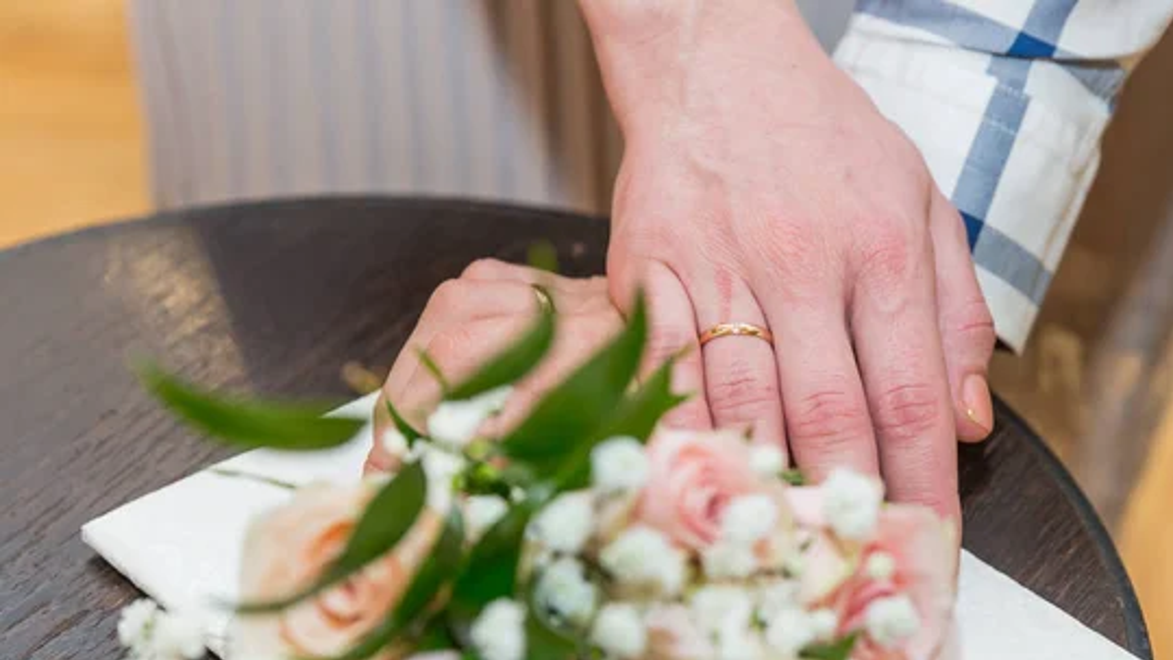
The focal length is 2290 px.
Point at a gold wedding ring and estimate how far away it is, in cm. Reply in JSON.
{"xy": [736, 332], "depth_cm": 61.9}
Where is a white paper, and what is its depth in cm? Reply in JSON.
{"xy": [997, 626], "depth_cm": 60.4}
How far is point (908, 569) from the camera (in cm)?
46.3
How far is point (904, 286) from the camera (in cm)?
62.9
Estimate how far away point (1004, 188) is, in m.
0.706
